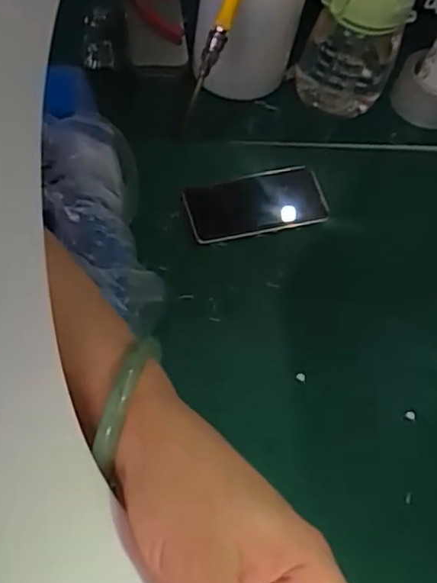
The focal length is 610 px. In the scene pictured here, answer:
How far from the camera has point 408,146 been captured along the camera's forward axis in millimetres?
825

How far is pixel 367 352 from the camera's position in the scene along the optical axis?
25.68 inches

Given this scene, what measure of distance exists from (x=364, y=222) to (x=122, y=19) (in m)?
0.431

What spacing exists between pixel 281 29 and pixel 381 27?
0.109 m

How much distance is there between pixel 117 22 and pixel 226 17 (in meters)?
0.226

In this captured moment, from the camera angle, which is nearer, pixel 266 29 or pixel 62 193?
pixel 62 193

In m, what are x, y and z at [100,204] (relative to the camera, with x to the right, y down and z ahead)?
(-0.116, -0.081, 0.583)

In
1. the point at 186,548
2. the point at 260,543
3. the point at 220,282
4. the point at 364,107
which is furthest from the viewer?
the point at 364,107

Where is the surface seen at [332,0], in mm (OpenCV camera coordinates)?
(115, -305, 714)

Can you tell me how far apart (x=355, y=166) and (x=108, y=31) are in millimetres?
383

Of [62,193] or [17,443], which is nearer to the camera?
[17,443]

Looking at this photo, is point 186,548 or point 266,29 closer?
point 186,548

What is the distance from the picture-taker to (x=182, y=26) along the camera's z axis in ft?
2.798

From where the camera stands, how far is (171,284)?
66.9cm

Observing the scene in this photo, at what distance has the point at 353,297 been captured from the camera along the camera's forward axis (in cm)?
68.5

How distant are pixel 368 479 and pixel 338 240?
10.41 inches

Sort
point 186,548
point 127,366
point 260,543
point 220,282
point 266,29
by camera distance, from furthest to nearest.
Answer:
point 266,29, point 220,282, point 127,366, point 260,543, point 186,548

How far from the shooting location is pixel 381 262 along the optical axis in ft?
2.311

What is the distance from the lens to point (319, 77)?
79.9cm

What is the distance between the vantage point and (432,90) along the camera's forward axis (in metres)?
0.796

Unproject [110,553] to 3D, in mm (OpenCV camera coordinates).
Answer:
(-43, 104, 226)

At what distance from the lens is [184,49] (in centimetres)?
84.2

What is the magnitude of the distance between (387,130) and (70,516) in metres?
0.713
